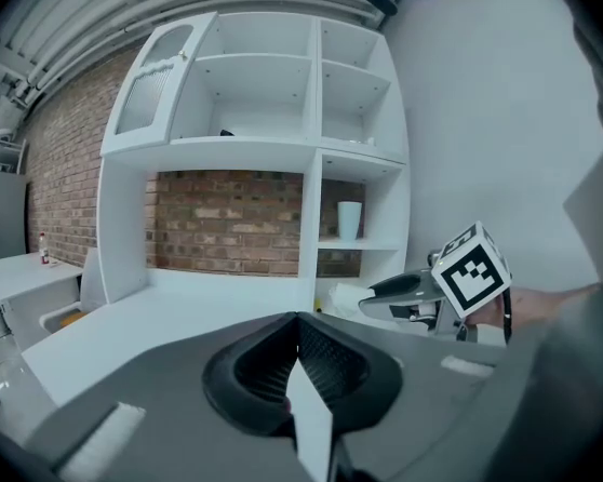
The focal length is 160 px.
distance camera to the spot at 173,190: 24.1 in
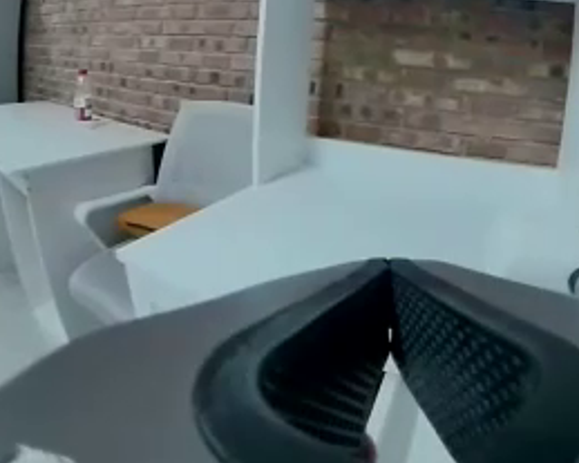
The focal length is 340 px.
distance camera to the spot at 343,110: 37.3 in
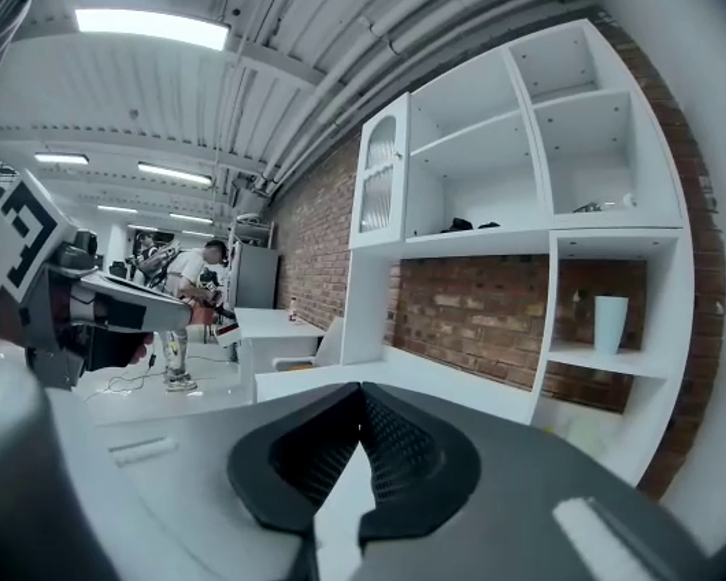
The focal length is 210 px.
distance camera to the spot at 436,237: 21.6 in
